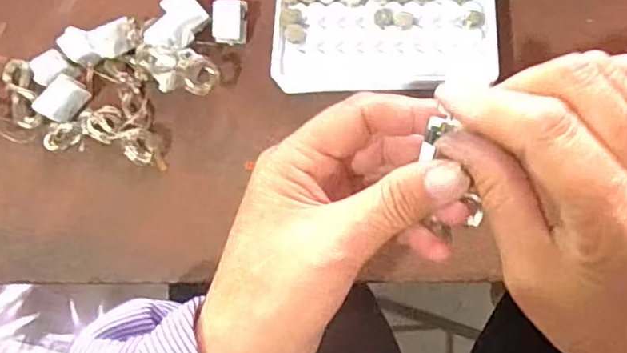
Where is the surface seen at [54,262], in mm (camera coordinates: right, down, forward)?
(-149, 49, 358)

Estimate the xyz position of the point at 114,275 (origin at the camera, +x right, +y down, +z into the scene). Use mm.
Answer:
(-112, 56, 349)

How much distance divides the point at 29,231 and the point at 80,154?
0.05 meters

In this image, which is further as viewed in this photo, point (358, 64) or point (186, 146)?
point (186, 146)

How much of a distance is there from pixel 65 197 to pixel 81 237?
0.091ft

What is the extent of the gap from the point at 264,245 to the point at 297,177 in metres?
0.03

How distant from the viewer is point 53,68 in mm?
357

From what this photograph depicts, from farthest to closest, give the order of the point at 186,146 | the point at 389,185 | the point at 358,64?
the point at 186,146
the point at 358,64
the point at 389,185

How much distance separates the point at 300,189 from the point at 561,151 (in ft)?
0.36

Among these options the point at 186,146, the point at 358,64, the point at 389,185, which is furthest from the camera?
the point at 186,146

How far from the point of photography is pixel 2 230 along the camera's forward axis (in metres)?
0.37

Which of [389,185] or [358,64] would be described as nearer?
[389,185]

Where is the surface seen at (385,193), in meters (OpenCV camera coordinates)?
(0.030, 0.007, 0.227)

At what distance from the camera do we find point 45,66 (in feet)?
1.17

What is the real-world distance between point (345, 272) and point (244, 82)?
179 mm

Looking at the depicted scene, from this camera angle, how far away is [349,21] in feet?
1.09

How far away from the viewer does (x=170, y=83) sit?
34.4 cm

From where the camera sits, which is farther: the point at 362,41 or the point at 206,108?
the point at 206,108

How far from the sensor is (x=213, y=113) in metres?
0.36

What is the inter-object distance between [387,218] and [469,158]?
41 millimetres

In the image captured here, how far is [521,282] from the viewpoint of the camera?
0.20 meters

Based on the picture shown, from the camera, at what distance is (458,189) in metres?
0.22

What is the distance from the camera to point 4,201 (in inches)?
14.50
